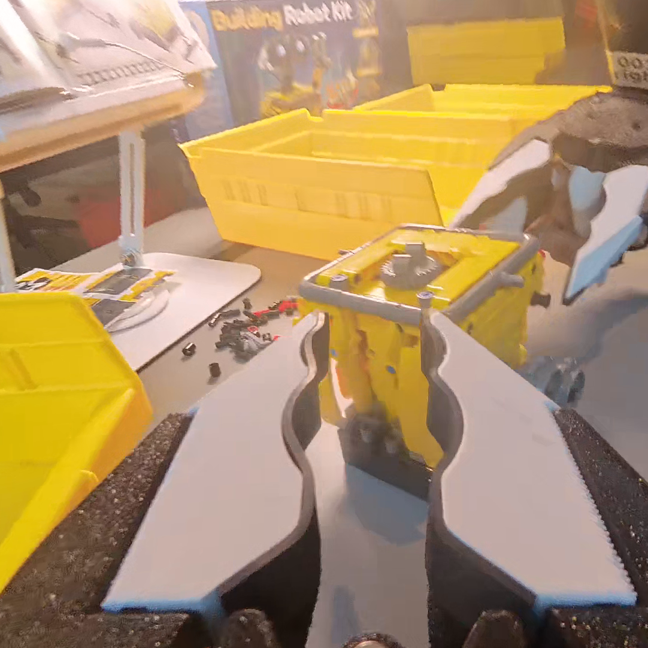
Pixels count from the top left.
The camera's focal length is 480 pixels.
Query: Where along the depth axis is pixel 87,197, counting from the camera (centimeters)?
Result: Depth: 260.3 centimeters.
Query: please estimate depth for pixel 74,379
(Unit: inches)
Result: 10.6 inches.
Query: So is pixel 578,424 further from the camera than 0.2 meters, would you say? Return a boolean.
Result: False
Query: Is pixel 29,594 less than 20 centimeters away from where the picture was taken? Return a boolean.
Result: True
